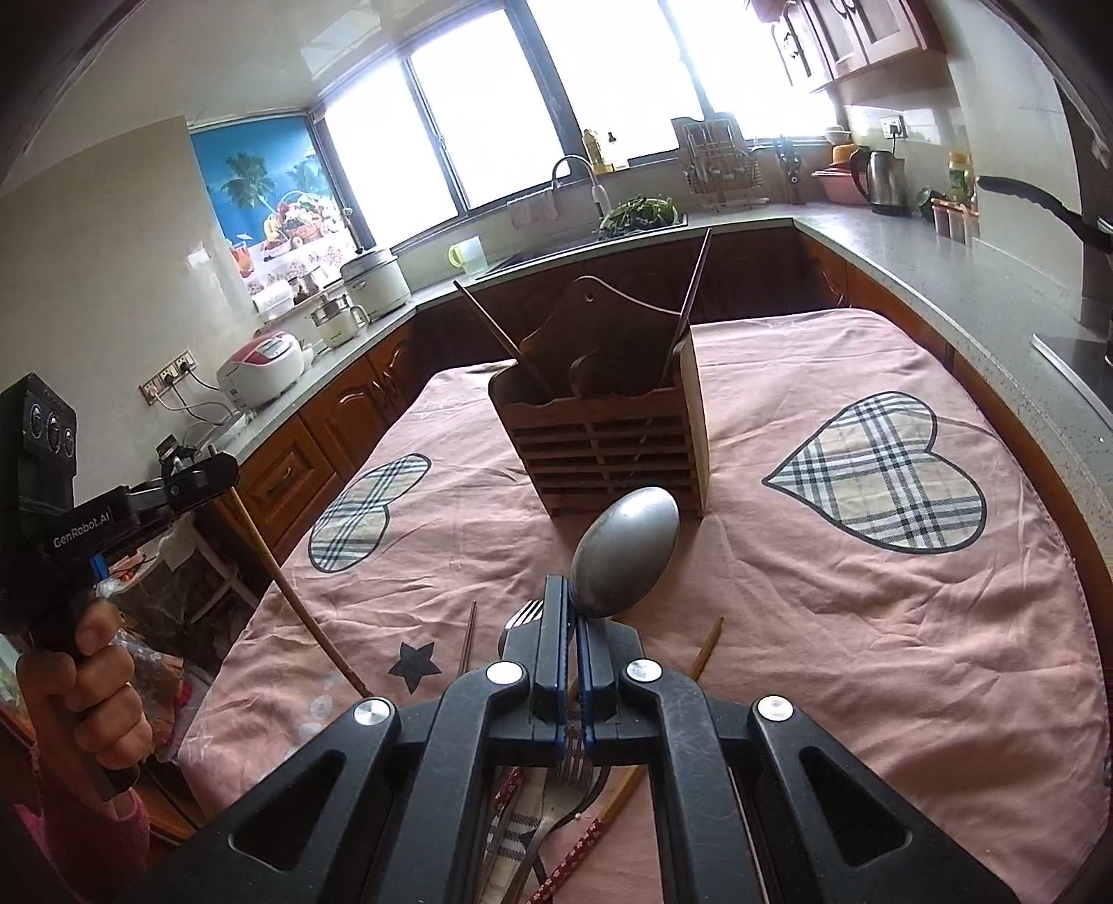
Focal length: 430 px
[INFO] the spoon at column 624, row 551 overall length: 3.7 cm
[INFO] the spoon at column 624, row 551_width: 2.2 cm
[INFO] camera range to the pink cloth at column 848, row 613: 21.8 cm
